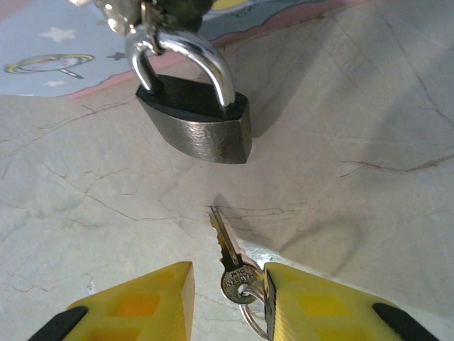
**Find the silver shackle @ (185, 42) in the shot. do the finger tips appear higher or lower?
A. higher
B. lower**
B

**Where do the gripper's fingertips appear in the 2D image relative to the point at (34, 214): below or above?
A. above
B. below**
B

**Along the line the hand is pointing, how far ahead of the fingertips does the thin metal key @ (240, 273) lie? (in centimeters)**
1.0 centimeters

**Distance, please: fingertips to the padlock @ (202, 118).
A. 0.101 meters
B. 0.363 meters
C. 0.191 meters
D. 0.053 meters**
D

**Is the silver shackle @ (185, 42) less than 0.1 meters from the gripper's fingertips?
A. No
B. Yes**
B

